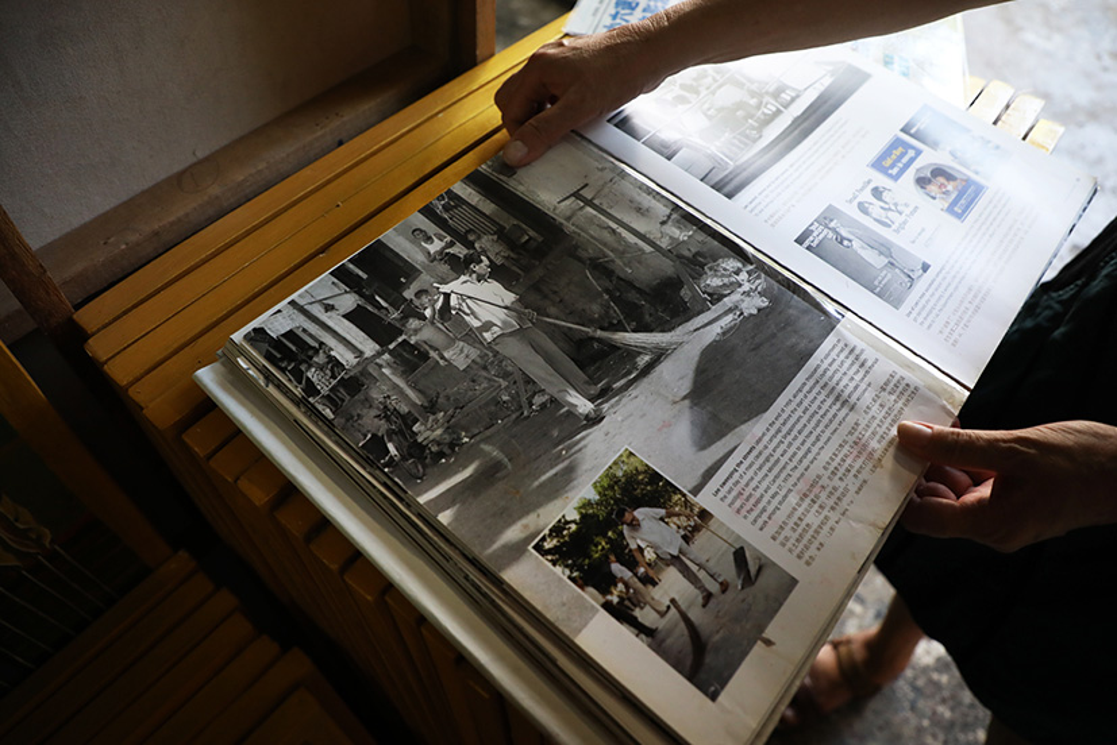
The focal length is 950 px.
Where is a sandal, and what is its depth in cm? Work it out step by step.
Pixel: (809, 691)
Endpoints: (781, 726), (859, 663)
Apparent span = sqrt((859 - 781)^2 + (726 - 663)^2) = 100 px
True span: about 9.4 cm
Depth = focal length * true span / apparent span = 950 * 9.4 / 100 = 89.3 cm
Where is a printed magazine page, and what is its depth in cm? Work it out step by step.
Pixel: (861, 190)
Endpoints: (634, 101), (1043, 267)
Apparent span = sqrt((1043 - 634)^2 + (267 - 101)^2) = 441 px
True span: about 28.3 cm
Depth = focal length * true span / apparent span = 950 * 28.3 / 441 = 61.0 cm
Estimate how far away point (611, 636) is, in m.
0.43
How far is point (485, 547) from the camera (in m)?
0.45
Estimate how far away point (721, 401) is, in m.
0.50
